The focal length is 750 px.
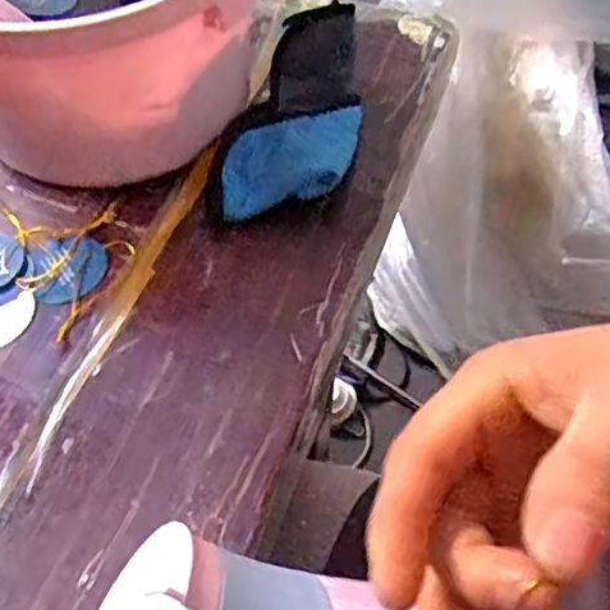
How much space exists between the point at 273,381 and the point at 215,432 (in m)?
0.04

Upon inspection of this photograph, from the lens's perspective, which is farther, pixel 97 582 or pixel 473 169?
pixel 473 169

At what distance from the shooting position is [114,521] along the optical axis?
1.205 feet

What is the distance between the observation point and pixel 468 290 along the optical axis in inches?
25.31

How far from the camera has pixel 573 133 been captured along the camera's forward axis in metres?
0.59

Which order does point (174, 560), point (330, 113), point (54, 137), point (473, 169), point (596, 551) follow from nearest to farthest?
point (596, 551) → point (174, 560) → point (54, 137) → point (330, 113) → point (473, 169)

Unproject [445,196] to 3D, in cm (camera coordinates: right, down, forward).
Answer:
(12.4, -9.6, 67.1)

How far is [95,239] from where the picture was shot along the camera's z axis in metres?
0.47

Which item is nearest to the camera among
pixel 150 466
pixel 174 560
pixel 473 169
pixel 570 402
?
pixel 570 402

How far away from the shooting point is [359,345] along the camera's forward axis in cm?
125.5

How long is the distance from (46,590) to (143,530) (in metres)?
0.05

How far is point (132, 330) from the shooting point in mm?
436

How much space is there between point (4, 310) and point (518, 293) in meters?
0.42

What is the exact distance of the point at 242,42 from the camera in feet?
1.53

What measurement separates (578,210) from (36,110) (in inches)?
16.36

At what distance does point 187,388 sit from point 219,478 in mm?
59

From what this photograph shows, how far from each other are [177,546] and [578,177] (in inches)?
18.06

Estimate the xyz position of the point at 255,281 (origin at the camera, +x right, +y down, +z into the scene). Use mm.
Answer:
(-31, -14, 457)

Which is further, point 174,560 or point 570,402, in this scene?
point 174,560

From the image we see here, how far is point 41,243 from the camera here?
1.531 ft

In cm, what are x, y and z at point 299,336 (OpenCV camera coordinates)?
(-0.3, 1.8, 43.0)

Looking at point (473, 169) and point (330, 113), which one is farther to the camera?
point (473, 169)

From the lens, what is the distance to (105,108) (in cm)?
43.0
